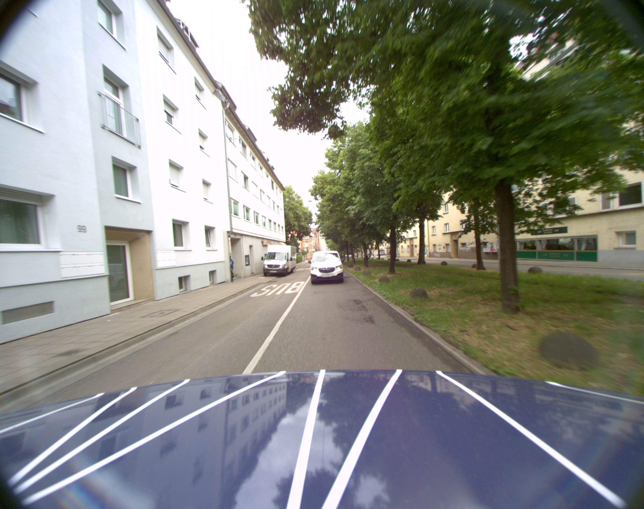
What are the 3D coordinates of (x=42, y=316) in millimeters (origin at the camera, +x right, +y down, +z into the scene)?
(-6766, 1435, 5454)

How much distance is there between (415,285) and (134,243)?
36.2 ft

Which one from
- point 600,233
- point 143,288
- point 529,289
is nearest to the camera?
point 529,289

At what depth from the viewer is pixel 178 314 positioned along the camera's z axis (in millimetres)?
7255

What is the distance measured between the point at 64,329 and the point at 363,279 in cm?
1170

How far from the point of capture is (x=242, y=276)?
17.6 metres

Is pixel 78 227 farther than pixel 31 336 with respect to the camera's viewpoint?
Yes

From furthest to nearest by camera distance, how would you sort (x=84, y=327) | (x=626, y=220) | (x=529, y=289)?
(x=626, y=220) → (x=529, y=289) → (x=84, y=327)

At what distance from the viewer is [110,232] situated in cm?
737

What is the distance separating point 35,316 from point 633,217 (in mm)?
26779

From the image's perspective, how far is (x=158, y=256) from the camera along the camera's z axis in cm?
920

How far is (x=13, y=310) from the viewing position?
16.1 ft

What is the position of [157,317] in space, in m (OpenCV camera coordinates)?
(-5.18, 1.87, 7.08)

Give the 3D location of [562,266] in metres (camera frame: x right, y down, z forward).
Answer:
(16.28, 0.66, 15.38)

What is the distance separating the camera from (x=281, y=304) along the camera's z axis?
27.3 ft

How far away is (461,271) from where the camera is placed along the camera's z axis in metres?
13.1

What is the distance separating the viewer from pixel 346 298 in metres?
8.47

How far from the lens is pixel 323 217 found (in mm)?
27748

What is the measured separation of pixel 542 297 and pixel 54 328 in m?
12.2

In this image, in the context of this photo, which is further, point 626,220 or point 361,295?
point 626,220

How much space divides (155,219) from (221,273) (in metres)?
6.14

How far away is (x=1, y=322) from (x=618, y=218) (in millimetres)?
27195

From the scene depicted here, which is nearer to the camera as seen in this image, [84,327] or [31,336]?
[31,336]
